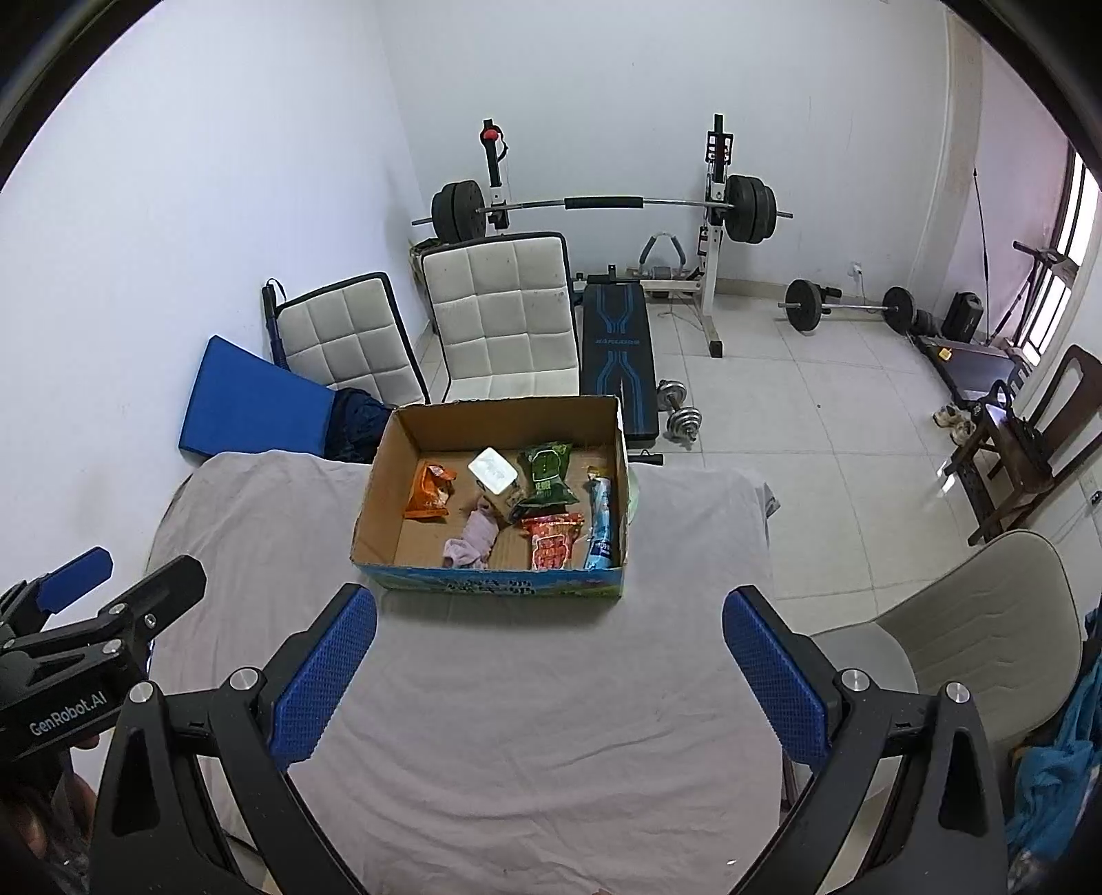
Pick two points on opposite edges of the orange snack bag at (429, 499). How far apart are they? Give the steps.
True size ~ 8.5 cm
Edges: (423, 521), (439, 464)
Size in the image = sqrt((439 - 423)**2 + (521 - 464)**2) = 59 px
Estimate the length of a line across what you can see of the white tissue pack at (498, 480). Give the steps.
True size ~ 7.9 cm
Edges: (479, 453), (515, 503)
Size in the image = sqrt((515 - 479)**2 + (503 - 453)**2) = 62 px
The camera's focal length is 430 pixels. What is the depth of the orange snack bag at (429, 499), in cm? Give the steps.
Depth = focal length * true size / size in the image = 430 * 8.5 / 59 = 61.9 cm
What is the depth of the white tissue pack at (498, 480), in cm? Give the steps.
Depth = focal length * true size / size in the image = 430 * 7.9 / 62 = 54.8 cm
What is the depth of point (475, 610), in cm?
51.2
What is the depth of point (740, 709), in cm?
39.7
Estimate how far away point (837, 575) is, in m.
1.12
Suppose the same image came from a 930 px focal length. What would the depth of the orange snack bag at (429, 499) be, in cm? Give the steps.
Depth = focal length * true size / size in the image = 930 * 8.5 / 59 = 134.0 cm
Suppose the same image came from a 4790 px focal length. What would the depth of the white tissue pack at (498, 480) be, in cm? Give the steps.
Depth = focal length * true size / size in the image = 4790 * 7.9 / 62 = 610.3 cm
